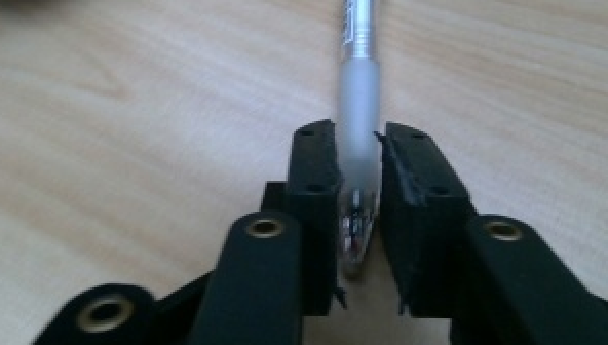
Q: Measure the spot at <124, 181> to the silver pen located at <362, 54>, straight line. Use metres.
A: about 0.069 meters
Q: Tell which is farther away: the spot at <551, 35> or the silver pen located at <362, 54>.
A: the spot at <551, 35>
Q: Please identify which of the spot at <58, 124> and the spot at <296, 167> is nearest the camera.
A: the spot at <296, 167>
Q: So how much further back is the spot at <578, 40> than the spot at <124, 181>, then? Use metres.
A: about 0.021 meters
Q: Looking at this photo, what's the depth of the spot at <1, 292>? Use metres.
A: about 0.106 meters
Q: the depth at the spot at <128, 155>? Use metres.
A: about 0.120 meters
